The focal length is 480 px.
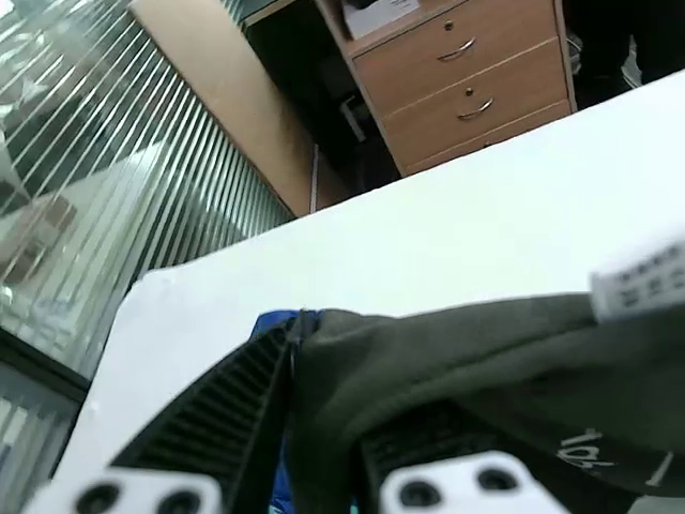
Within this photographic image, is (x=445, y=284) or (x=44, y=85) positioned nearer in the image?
(x=445, y=284)

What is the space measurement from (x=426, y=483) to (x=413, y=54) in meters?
1.35

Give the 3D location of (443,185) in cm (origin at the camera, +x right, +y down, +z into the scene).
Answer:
(12.2, -8.5, 57.9)

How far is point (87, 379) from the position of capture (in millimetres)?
661

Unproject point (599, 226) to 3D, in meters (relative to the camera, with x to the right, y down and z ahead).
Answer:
(0.236, -0.028, 0.445)

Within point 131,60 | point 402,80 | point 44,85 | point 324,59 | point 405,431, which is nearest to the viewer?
point 405,431

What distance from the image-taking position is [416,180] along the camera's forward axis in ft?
2.00

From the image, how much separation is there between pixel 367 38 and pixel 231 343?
102.1 centimetres

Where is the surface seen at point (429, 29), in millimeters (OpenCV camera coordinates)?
(224, -581, 1241)

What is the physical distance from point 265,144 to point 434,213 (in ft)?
3.10

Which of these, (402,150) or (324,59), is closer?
(402,150)

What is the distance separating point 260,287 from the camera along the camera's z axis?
60.5 cm

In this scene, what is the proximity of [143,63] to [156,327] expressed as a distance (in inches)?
25.75

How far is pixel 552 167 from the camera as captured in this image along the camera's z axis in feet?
1.70

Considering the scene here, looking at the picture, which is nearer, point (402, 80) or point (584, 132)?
point (584, 132)

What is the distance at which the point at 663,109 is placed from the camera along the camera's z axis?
1.652ft

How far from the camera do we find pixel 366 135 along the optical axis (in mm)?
2134

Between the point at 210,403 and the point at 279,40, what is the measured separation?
190.1 cm

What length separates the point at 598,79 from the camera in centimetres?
169.8

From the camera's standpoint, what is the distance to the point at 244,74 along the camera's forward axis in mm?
1417

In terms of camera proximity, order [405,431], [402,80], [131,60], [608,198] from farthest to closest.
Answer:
[402,80] → [131,60] → [608,198] → [405,431]

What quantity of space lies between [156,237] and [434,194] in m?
0.56

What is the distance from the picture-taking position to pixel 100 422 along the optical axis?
1.867 ft
